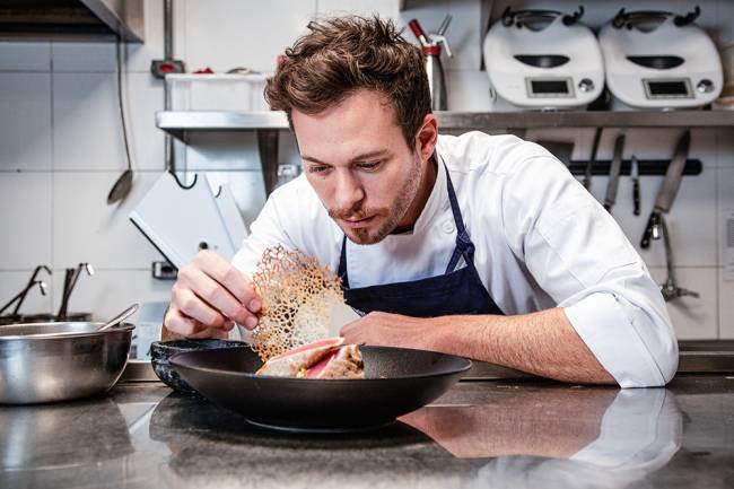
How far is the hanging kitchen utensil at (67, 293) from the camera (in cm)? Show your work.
Opposite edges: (89, 263), (56, 319)
True span across the line of sight ≈ 22.5 cm
Span in the image = √((89 − 56)² + (319 − 263)²) = 65 px
Focal length ≈ 780 px
Depth = focal length × true span / span in the image = 780 × 22.5 / 65 = 270.0 cm
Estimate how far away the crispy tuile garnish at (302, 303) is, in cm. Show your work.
Opposite edges: (279, 244), (279, 354)
True span across the line of sight ≈ 16.6 cm
Span in the image = 354 − 244 = 110 px
Depth = focal length × true span / span in the image = 780 × 16.6 / 110 = 117.7 cm
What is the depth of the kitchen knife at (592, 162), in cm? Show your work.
Opposite edges: (599, 127), (585, 188)
True span across the line of sight ≈ 23.4 cm
Span in the image = √((599 − 585)² + (188 − 127)²) = 63 px
Depth = focal length × true span / span in the image = 780 × 23.4 / 63 = 289.7 cm
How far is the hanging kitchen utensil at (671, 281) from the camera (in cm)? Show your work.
Opposite edges: (661, 215), (698, 298)
True span across the line of sight ≈ 34.1 cm
Span in the image = √((698 − 661)² + (298 − 215)²) = 91 px
Depth = focal length × true span / span in the image = 780 × 34.1 / 91 = 292.3 cm
